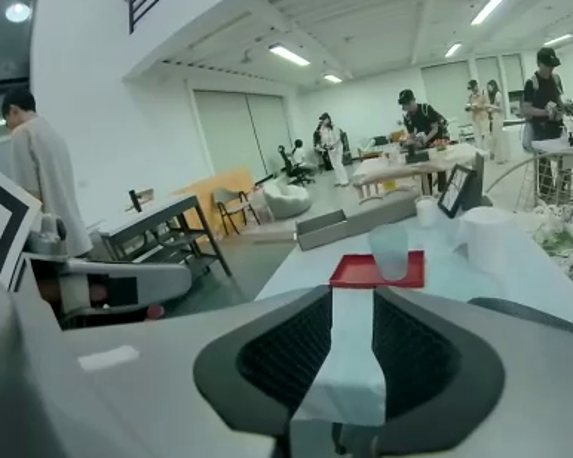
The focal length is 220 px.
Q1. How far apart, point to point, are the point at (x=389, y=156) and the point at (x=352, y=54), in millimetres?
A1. roughly 3192 millimetres

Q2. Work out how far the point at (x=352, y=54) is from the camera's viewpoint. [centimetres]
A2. roughly 348.0 centimetres

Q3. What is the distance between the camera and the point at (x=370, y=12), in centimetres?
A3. roughly 200.7 centimetres

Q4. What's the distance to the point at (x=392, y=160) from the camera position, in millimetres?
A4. roughly 1925 millimetres

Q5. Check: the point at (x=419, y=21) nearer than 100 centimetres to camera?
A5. nope

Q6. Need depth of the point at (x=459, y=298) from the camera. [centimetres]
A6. roughly 29.9 centimetres

